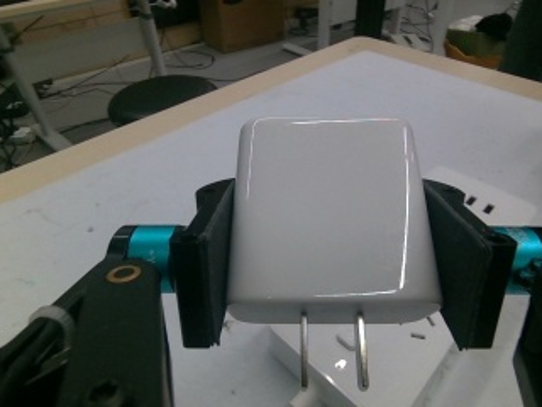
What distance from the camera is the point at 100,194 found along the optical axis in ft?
1.17

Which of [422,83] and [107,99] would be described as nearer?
[422,83]

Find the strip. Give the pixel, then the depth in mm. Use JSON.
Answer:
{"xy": [392, 363], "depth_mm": 189}

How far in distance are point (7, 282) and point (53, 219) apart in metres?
0.07

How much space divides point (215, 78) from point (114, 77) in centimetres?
61.1

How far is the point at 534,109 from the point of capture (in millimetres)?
447

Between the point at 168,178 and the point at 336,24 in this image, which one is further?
the point at 336,24

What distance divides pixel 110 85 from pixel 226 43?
2.627 ft

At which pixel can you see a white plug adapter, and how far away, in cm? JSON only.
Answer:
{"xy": [324, 219], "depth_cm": 7.5}

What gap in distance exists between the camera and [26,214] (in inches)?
13.35

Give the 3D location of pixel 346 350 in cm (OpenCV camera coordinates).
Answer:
(4.1, 7.9, 19.7)

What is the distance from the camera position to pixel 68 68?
1.60 m

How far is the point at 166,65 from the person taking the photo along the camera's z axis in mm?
2355

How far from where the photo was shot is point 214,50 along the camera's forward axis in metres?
2.55

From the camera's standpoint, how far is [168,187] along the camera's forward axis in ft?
1.18

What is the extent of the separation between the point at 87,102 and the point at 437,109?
198.0cm

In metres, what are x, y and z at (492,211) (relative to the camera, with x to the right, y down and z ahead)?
(0.170, 0.006, 0.272)

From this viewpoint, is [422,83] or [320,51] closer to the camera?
[422,83]

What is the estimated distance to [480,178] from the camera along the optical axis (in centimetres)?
34.8
